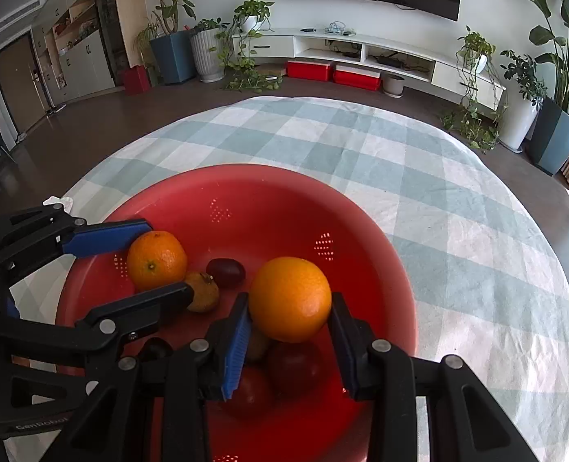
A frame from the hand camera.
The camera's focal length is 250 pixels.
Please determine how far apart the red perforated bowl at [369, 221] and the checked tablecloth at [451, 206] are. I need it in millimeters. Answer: approximately 152 mm
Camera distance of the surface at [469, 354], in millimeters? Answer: approximately 126 mm
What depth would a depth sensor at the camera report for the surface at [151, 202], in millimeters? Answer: approximately 152 mm
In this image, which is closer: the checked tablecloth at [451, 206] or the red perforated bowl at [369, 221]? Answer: the red perforated bowl
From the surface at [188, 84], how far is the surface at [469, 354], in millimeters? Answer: approximately 2559 mm
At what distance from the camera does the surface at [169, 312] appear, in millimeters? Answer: approximately 110 mm
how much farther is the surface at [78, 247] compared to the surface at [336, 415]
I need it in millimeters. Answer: approximately 21 mm
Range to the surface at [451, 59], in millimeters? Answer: approximately 1178 mm
